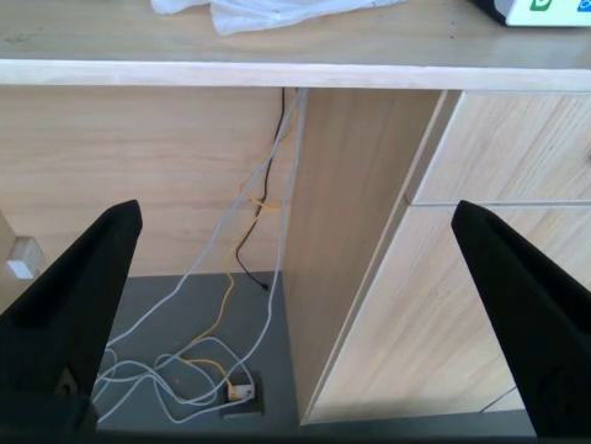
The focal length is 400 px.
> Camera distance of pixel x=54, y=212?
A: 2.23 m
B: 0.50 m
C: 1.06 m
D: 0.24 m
C
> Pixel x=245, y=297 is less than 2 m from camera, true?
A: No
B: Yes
B
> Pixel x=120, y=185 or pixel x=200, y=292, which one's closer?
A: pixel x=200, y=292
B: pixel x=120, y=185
B
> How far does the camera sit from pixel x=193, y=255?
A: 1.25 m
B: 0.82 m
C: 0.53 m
A
